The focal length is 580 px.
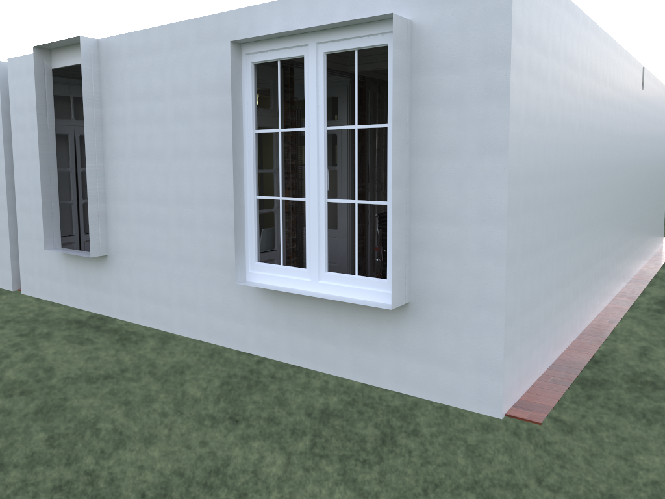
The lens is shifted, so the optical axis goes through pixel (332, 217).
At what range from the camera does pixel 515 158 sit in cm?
377

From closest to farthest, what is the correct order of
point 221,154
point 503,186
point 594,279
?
point 503,186 → point 221,154 → point 594,279

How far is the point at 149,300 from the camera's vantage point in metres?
5.96

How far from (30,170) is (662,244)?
1109 cm

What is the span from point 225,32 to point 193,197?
153 cm

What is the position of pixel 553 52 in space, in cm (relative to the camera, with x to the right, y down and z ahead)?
(168, -125, 437)

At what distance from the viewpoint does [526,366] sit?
4.24 meters

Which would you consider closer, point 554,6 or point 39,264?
point 554,6

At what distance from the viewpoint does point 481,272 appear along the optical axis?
12.6 feet

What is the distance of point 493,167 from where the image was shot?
373 centimetres

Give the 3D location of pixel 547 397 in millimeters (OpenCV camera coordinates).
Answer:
(1546, 1301, 4143)

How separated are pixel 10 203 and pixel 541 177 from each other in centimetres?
670

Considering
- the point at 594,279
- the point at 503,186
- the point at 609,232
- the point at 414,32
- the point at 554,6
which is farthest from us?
the point at 609,232

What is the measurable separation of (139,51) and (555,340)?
4737mm

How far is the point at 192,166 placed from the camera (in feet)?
17.7

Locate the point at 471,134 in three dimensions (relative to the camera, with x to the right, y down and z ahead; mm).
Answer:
(915, -549, 3796)

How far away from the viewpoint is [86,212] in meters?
8.24

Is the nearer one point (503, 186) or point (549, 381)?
point (503, 186)

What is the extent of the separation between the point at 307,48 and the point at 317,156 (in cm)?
83

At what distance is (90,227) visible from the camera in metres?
6.15

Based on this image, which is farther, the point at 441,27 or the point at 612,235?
the point at 612,235

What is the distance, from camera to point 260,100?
12.3 m

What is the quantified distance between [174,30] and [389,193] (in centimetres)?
280
